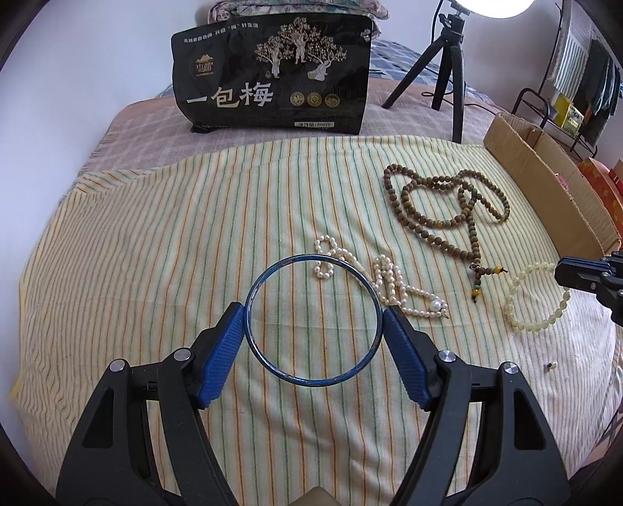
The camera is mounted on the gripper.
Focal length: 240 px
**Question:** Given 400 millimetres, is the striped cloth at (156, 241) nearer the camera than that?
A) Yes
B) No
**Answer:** A

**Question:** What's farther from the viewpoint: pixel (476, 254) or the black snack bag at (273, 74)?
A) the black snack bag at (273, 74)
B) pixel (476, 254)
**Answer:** A

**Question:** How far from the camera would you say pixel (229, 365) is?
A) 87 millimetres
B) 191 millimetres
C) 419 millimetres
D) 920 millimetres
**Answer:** A

